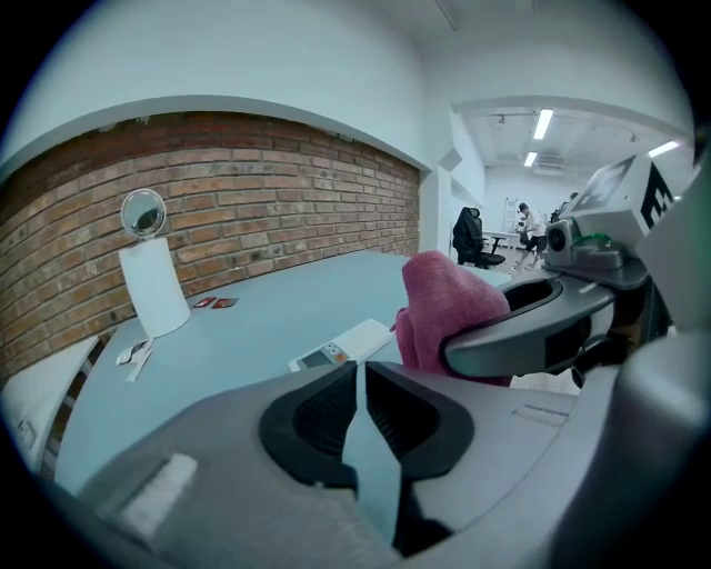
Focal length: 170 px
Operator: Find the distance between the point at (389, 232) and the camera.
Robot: 123.6 cm.
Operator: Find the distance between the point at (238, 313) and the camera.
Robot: 35.3 cm.
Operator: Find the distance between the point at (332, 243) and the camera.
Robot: 87.7 cm.
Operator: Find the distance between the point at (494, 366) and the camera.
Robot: 6.9 cm.
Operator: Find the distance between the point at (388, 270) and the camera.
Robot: 61.9 cm.
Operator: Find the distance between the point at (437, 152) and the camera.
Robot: 124.8 cm.
